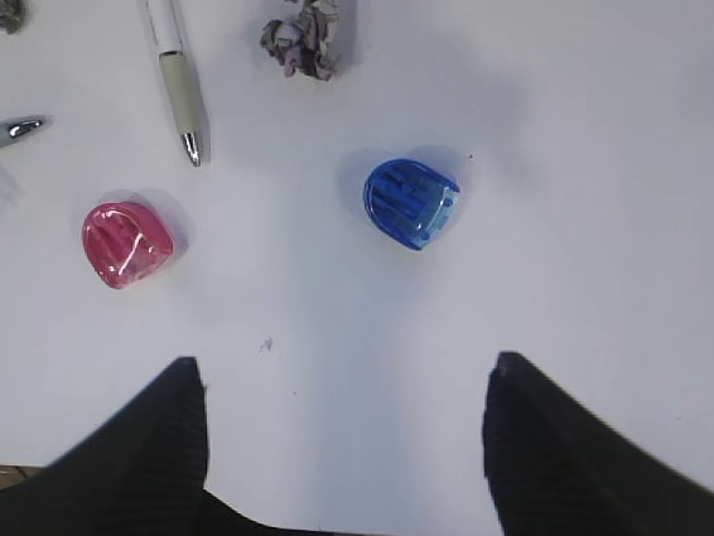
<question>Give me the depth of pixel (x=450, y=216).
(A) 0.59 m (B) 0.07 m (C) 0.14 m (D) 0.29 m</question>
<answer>D</answer>
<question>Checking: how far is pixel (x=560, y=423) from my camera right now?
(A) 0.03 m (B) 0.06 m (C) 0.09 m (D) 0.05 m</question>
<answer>C</answer>
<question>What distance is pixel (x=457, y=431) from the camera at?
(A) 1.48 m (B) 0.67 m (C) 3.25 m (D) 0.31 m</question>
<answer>D</answer>
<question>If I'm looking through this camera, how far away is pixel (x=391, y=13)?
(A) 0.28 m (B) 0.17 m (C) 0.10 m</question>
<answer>A</answer>
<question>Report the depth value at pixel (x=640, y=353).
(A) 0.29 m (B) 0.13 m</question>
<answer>A</answer>
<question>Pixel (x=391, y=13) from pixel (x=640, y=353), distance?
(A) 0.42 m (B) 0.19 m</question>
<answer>B</answer>
